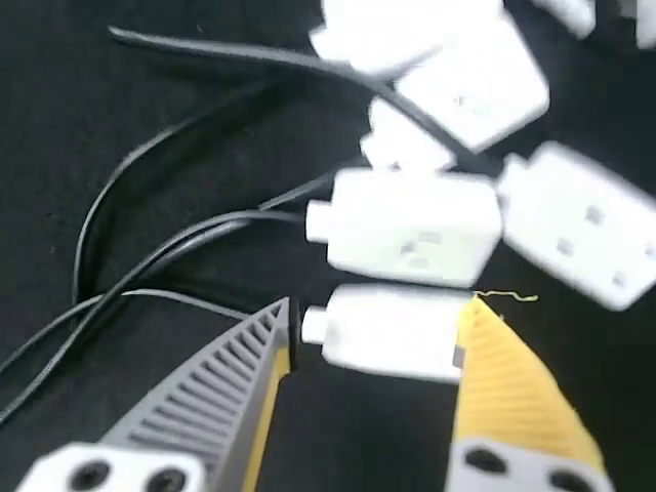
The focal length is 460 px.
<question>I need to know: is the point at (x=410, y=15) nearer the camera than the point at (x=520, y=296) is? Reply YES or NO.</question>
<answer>YES.</answer>
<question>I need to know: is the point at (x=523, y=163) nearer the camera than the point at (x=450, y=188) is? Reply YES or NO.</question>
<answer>NO.</answer>
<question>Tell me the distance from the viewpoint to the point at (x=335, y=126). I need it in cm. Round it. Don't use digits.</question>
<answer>Sixteen centimetres.</answer>
